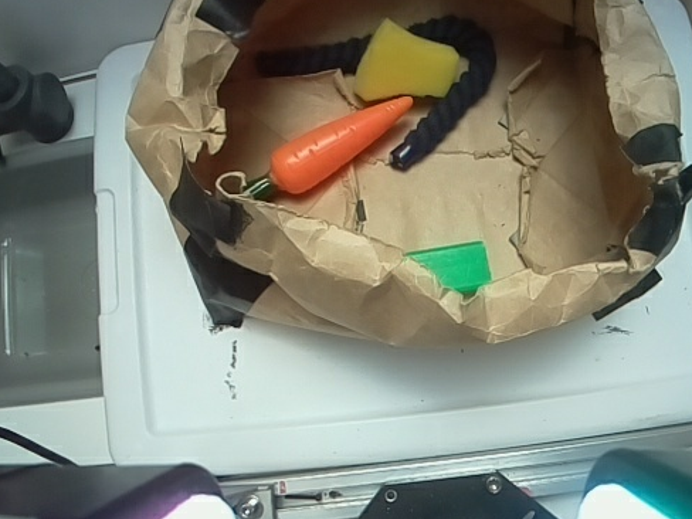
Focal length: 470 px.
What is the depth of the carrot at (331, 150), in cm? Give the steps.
Real span ~ 2.6 cm
Edge pixels: (320, 128), (340, 168)
Apparent span = sqrt((340 - 320)**2 + (168 - 128)**2) = 45 px
Distance = focal length * real span / apparent span = 470 * 2.6 / 45 = 27.2 cm
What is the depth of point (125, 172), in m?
0.307
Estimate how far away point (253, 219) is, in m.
0.195
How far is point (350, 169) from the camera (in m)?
0.293
